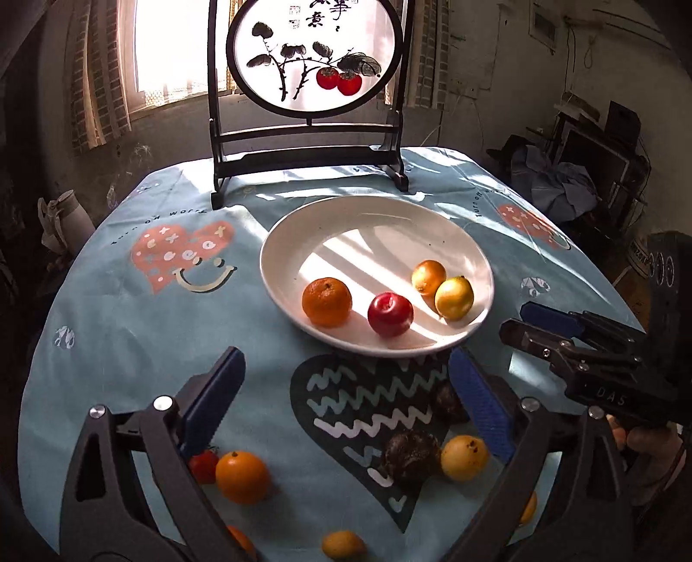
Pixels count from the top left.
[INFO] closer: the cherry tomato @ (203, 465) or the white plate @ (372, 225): cherry tomato
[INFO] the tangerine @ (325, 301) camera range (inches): 9
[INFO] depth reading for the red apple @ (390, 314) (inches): 8
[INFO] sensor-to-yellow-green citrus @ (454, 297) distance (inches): 9
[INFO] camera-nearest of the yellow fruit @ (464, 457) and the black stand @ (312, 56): yellow fruit
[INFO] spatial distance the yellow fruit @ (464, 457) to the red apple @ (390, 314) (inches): 5
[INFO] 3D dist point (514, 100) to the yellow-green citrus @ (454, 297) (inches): 57
